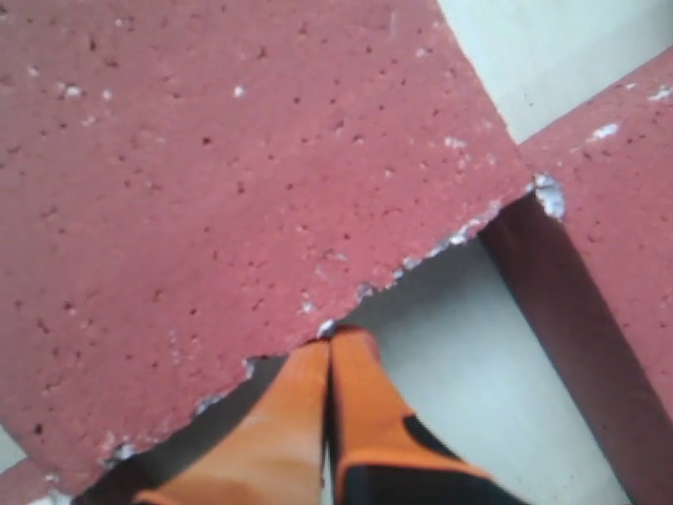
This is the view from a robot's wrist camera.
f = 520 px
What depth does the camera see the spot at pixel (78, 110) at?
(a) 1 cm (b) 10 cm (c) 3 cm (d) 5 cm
b

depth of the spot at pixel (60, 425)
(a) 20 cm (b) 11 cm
b

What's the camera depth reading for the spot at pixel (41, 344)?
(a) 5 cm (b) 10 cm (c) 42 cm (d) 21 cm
b

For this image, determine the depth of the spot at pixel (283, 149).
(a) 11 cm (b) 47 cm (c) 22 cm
a

